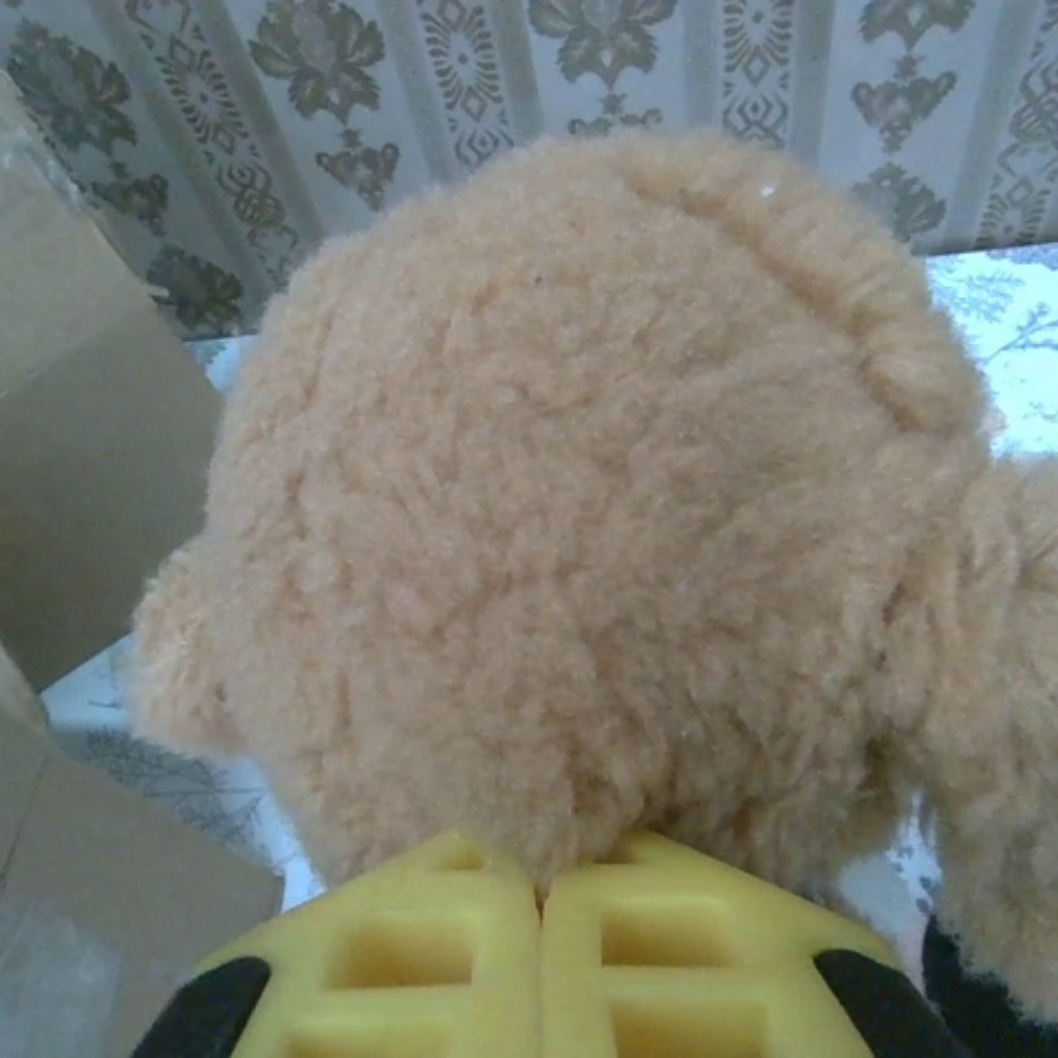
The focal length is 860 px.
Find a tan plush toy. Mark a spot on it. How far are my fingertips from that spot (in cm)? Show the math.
Where the fingertips would meet: at (539, 856), depth ≈ 9.3 cm
Tan plush toy: at (618, 523), depth ≈ 7.8 cm
Forward = object depth − fingertip depth = 7.8 − 9.3 = -1.5 cm
Right of the fingertips ≈ 0.7 cm
Down from the fingertips ≈ -3.6 cm
Total distance = √(forward² + right² + down²) = √((-1.5)² + 0.7² + (-3.6)²) = 4.0 cm
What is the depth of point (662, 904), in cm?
7.2
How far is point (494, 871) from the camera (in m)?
0.077
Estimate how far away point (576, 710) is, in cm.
7.6
